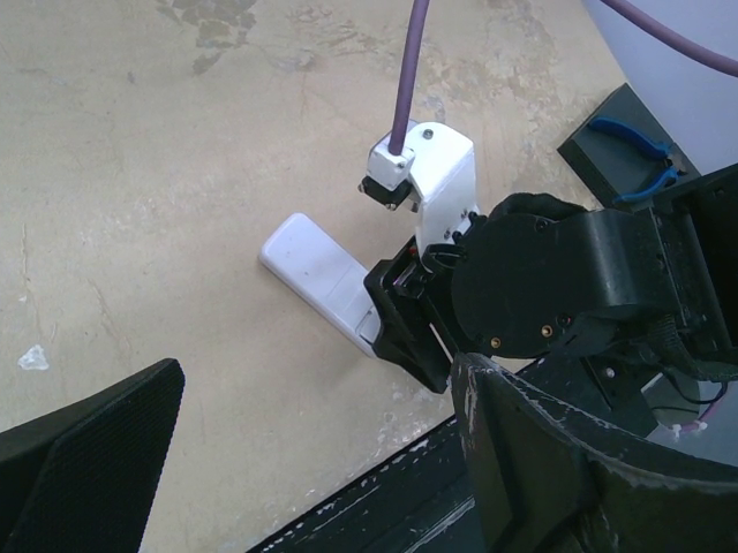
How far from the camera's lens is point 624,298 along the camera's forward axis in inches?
6.60

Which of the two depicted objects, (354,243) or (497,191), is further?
(497,191)

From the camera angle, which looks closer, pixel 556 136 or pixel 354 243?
pixel 354 243

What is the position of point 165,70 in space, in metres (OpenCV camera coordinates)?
(-0.173, -0.174, 0.412)

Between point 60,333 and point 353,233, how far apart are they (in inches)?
9.45

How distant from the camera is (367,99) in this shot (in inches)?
19.43

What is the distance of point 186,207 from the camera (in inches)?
15.16

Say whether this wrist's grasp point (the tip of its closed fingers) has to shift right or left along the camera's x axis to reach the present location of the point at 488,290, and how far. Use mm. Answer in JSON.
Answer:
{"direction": "right", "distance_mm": 61}

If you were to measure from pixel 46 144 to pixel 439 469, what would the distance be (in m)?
0.396

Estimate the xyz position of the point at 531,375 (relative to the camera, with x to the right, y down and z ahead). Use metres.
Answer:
(0.154, 0.094, 0.477)

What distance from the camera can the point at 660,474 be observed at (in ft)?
0.222

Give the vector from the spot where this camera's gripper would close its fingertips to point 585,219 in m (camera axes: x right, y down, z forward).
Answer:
(0.088, -0.045, 0.026)

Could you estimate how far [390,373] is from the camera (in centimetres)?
41.9

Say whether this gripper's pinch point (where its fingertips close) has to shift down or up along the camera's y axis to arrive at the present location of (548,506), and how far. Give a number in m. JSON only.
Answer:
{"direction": "down", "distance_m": 0.020}

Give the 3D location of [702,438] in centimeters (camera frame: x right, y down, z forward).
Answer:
(36.2, 17.6, 54.5)

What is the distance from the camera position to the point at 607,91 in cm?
66.9

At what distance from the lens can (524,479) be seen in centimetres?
10.9

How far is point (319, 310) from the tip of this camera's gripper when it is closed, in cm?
25.0

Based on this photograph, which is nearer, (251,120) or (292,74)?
(251,120)

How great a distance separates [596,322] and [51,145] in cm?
38.0

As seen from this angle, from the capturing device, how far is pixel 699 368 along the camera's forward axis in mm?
209

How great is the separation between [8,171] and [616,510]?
0.410 m

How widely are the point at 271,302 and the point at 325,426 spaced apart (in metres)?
0.106

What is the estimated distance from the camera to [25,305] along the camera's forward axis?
0.320 metres

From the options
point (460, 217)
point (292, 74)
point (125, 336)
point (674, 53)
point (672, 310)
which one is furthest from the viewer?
point (674, 53)

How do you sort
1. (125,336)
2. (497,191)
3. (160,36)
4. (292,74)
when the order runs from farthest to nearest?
(497,191)
(292,74)
(160,36)
(125,336)

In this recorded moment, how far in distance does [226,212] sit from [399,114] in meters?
0.208
